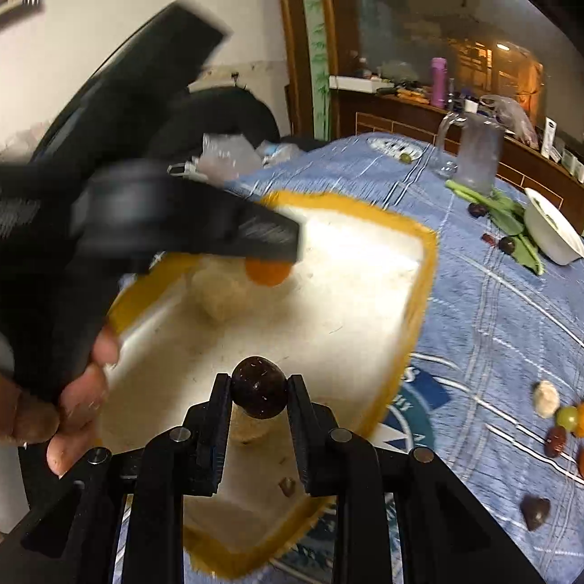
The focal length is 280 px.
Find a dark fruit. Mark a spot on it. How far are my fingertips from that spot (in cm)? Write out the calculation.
Where the fingertips would meet: pixel (258, 386), depth ≈ 12.9 cm
Dark fruit: pixel (258, 388), depth ≈ 11.0 cm
Forward = object depth − fingertip depth = 11.0 − 12.9 = -1.9 cm
Right of the fingertips ≈ 0.0 cm
Down from the fingertips ≈ -0.4 cm
Straight-line distance = √(forward² + right² + down²) = √((-1.9)² + 0.0² + (-0.4)²) = 1.9 cm
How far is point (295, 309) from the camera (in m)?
0.221
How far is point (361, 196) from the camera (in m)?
0.317
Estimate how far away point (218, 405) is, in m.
0.096
